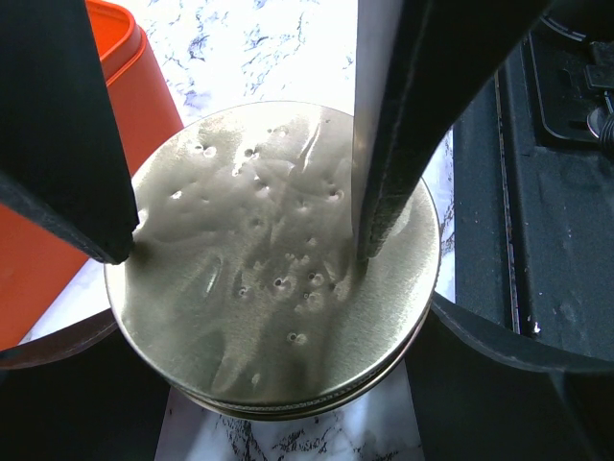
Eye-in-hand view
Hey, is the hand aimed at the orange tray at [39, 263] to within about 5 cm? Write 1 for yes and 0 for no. 0
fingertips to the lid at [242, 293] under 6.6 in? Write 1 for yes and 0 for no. 1
